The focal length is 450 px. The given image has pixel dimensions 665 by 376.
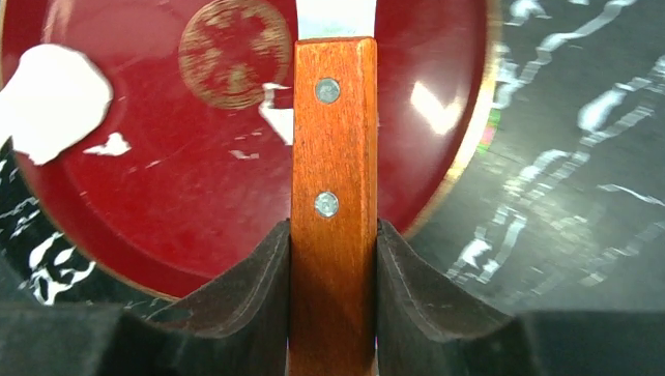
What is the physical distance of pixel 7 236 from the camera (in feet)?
1.039

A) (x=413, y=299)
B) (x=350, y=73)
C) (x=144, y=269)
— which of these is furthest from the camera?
(x=144, y=269)

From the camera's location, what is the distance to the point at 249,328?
0.220 feet

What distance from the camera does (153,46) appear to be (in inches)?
11.16

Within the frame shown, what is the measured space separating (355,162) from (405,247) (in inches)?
1.01

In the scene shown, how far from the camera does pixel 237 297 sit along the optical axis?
0.277 feet

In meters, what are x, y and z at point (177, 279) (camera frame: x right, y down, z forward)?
(-0.095, 0.056, 0.278)

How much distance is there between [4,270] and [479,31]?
0.354 meters

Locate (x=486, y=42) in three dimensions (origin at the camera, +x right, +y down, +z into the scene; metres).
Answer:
(0.084, -0.079, 0.239)

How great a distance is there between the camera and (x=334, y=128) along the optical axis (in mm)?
121

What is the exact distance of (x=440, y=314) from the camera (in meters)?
0.074

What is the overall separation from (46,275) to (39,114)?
112 mm

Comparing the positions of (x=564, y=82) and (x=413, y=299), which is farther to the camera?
(x=564, y=82)

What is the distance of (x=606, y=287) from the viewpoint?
0.238 m

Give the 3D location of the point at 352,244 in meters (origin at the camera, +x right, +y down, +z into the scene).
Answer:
(0.005, 0.015, 0.119)

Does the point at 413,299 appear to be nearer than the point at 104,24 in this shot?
Yes

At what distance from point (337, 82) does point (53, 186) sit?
249 mm

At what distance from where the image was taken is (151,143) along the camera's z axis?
286 millimetres

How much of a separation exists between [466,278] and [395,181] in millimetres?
67

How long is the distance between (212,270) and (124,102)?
0.123 m

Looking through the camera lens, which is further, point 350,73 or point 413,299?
point 350,73

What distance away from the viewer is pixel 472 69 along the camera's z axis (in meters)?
0.245

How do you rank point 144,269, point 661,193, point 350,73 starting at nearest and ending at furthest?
point 350,73
point 661,193
point 144,269
